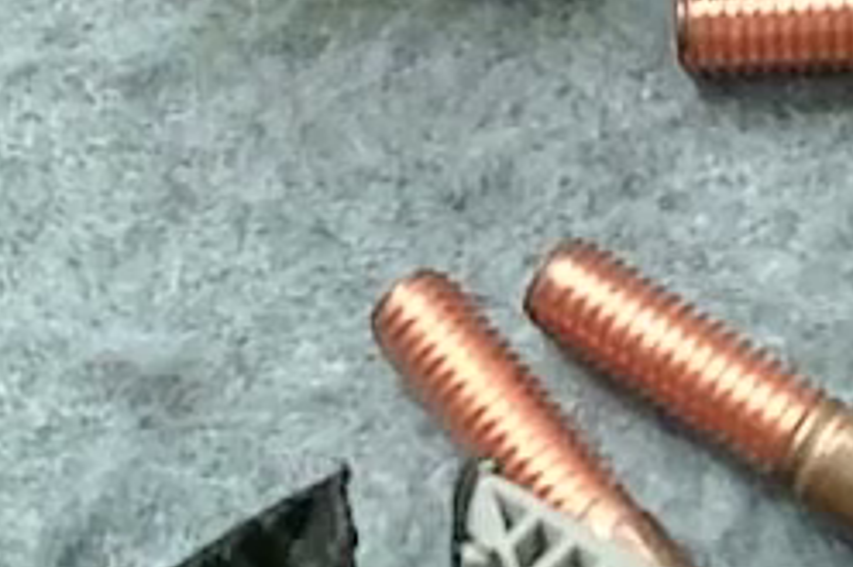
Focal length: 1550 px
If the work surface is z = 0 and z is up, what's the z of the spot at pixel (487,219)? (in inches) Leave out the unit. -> 0.0
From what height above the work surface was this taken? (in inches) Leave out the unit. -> 5.6
